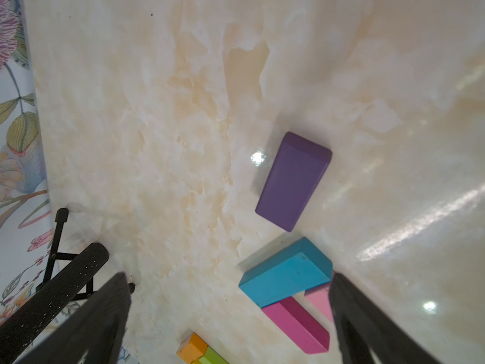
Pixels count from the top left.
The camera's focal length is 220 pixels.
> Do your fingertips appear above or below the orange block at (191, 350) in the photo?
In the photo, the fingertips are above the orange block at (191, 350).
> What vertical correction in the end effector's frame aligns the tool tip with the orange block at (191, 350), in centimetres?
Move 30.9 centimetres down.
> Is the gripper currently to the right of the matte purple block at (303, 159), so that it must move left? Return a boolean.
False
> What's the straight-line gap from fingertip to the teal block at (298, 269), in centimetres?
9.2 centimetres.
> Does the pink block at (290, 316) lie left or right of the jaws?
right
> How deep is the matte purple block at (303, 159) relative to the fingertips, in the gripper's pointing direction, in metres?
Roughly 0.056 metres.
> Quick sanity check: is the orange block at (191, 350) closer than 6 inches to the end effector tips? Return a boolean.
False
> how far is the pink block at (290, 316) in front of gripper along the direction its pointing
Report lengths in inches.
I'd say 2.4 inches.
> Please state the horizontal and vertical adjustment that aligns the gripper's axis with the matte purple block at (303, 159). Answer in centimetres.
Go 4.0 centimetres right and 3.1 centimetres up.
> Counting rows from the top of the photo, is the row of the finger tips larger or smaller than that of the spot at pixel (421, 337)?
The row number is smaller for the finger tips.
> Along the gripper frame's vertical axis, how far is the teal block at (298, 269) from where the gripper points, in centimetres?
Move 5.5 centimetres down.
